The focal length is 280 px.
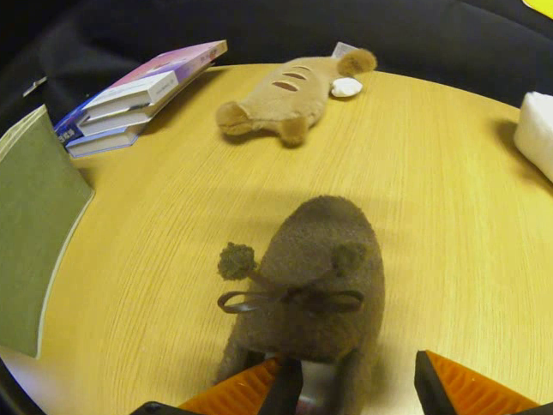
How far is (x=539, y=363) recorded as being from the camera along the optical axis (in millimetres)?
120

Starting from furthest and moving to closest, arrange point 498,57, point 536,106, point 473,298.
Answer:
point 498,57
point 536,106
point 473,298

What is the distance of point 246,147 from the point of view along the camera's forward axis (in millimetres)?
344

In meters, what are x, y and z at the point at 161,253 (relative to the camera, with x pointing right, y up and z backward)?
(-0.118, -0.046, -0.264)

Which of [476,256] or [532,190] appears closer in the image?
[476,256]

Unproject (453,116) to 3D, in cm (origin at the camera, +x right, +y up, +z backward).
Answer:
(25.6, 17.7, -35.5)

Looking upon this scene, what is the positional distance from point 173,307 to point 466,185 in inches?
13.00

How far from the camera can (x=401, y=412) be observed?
0.132 metres

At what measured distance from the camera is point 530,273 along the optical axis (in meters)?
0.177

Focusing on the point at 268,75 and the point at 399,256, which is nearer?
the point at 399,256

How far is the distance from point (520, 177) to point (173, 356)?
1.465ft

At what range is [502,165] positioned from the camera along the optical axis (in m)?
0.276

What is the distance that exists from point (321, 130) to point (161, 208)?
0.220 m

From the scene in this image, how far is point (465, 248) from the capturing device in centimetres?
21.1

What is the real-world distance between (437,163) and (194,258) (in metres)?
0.288

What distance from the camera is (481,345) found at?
0.150 meters

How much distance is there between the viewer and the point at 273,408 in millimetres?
82

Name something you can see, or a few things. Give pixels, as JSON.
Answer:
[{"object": "large green-covered book", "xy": [20, 228]}, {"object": "fuzzy brown slipper-style shoe", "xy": [315, 286]}, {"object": "small dark pompom", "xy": [237, 261]}]
